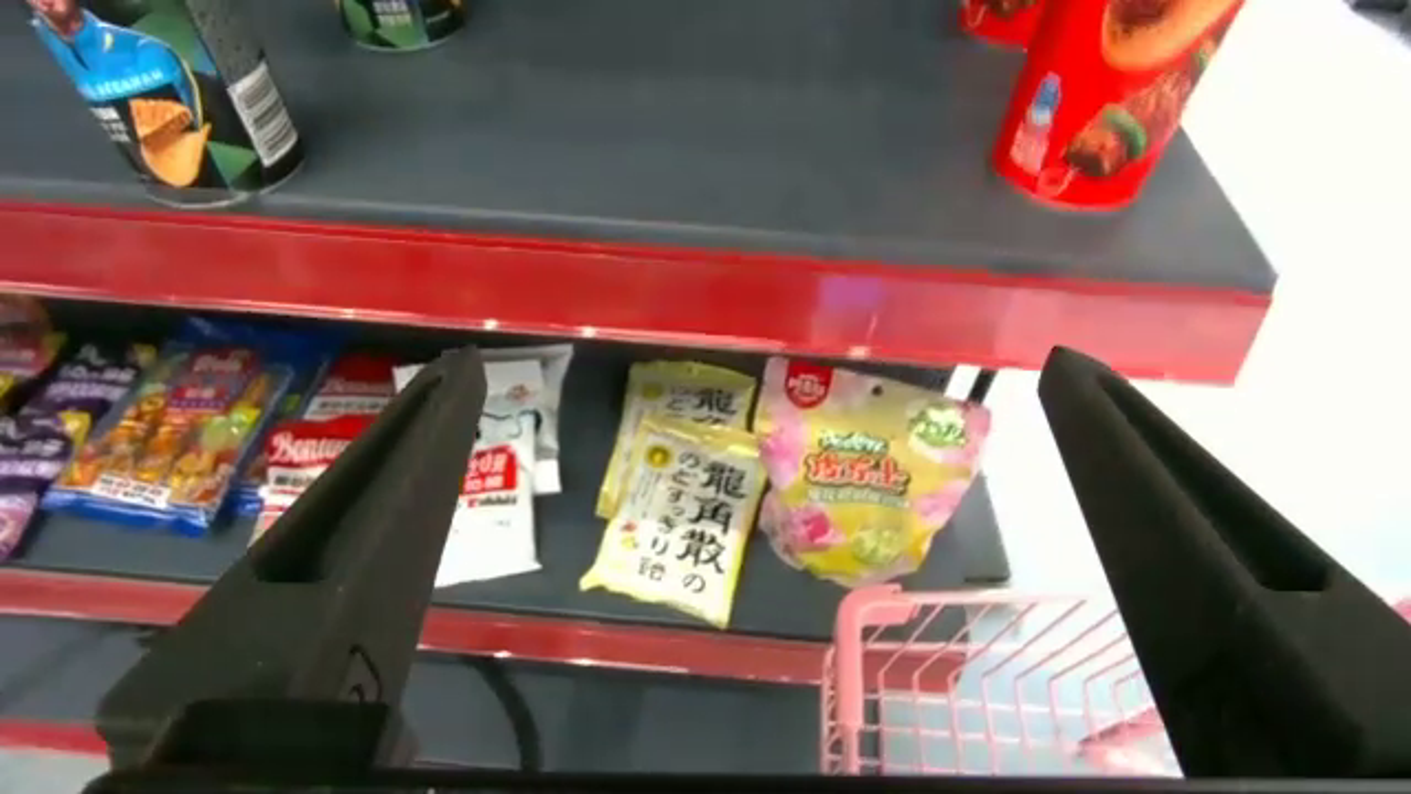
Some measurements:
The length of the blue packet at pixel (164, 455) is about 0.23 meters.
